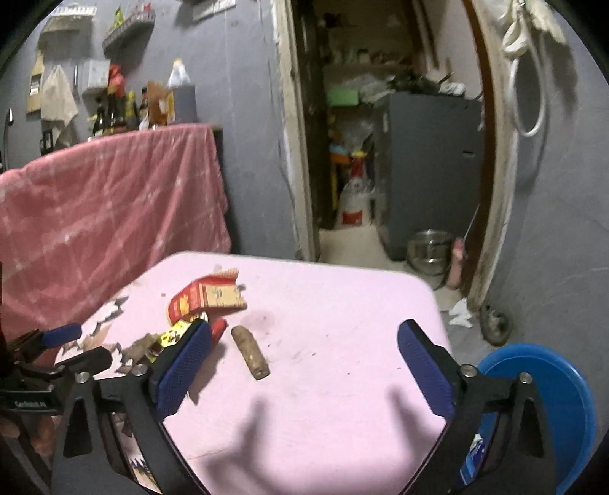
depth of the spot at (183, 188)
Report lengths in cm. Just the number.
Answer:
49.4
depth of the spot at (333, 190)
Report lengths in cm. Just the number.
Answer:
152.5
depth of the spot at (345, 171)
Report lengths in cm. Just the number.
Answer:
155.6
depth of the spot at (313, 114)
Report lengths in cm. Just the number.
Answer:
125.8
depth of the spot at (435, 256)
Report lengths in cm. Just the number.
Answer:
84.4
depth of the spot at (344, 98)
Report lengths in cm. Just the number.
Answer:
142.4
